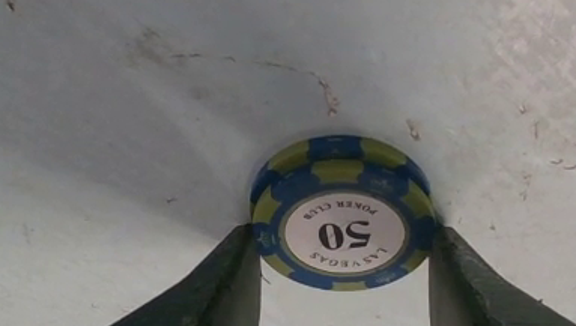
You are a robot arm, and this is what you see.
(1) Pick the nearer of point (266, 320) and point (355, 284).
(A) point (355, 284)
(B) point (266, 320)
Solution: A
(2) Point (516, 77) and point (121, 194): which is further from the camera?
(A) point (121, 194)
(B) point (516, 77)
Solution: A
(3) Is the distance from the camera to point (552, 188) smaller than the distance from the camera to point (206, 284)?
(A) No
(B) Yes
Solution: A
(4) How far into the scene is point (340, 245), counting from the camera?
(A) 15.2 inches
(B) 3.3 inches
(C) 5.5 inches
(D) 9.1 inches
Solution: C
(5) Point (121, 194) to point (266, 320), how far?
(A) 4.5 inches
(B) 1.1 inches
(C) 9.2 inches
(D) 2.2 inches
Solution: D
